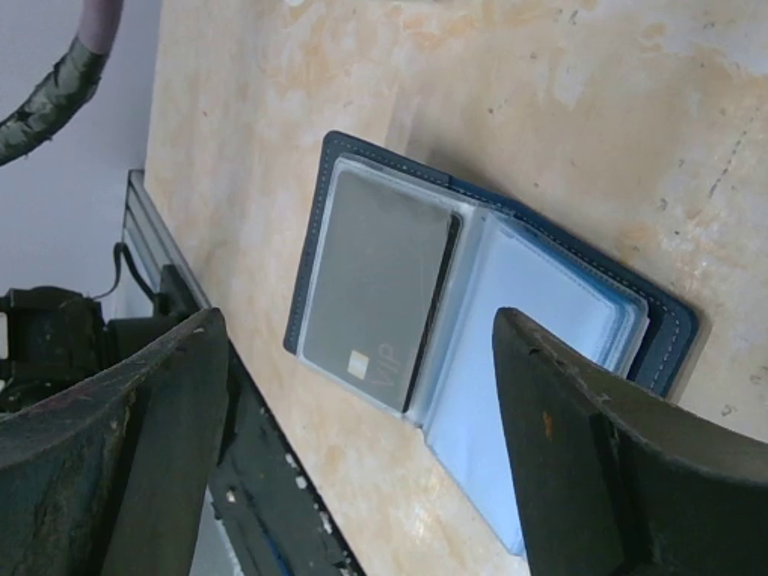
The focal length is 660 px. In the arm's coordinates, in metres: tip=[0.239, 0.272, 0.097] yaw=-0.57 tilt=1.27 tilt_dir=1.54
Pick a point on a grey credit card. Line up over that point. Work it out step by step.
Grey credit card: at (388, 242)
Where the gripper would land: (579, 316)
Error right in the image ≈ -0.078 m
Error up in the image ≈ 0.026 m
Image right, in the arm's axes = (cos(yaw), sin(yaw)) = (cos(-0.57), sin(-0.57)) = (0.842, -0.540)
Image up, in the arm's axes = (-sin(yaw), cos(yaw)) = (0.540, 0.842)
Move = error right · image right + error up · image up = -0.078 · (0.842, -0.540) + 0.026 · (0.540, 0.842) = (-0.052, 0.064) m
Target = tip + move = (0.239, 0.272) + (-0.052, 0.064) = (0.187, 0.336) m
Length of the move = √((-0.052)² + 0.064²) = 0.082 m
Lined up to begin with (within 0.02 m)? 0.082 ≥ 0.02, so no
